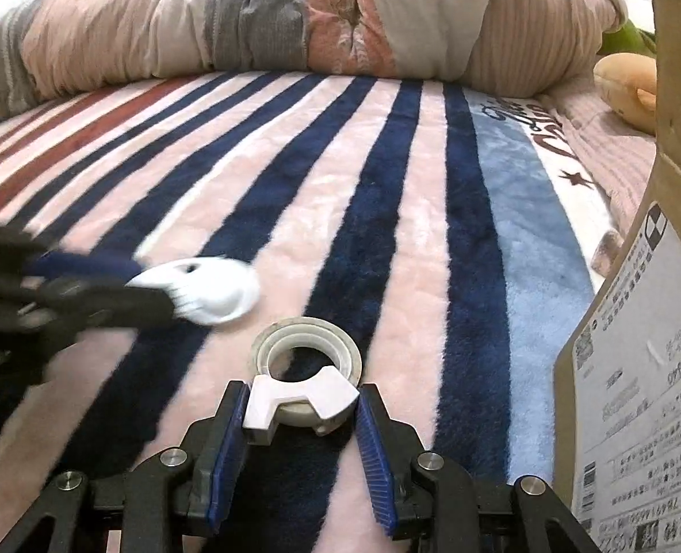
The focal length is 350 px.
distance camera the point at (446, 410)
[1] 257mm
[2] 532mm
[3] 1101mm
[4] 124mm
4
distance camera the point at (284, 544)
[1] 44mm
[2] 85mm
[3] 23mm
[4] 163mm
2
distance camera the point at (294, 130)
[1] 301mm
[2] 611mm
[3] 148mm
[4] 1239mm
1
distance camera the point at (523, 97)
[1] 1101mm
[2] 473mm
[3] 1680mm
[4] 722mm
2
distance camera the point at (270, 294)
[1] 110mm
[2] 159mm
2
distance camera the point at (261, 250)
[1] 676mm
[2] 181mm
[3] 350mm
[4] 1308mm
2
